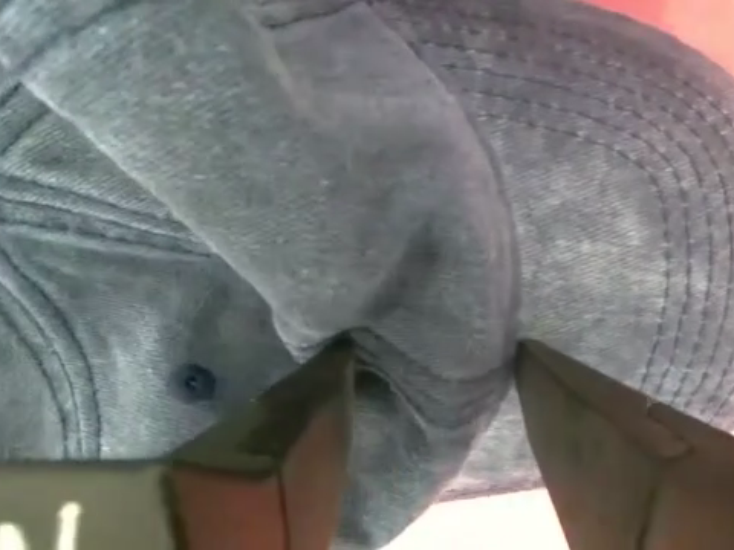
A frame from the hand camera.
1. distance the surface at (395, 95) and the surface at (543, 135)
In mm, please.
33
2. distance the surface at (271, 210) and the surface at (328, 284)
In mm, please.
18
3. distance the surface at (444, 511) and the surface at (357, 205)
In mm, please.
108
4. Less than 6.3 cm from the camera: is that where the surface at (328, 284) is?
No.
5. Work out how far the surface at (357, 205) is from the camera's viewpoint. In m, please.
0.097
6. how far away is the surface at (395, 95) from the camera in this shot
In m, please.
0.095
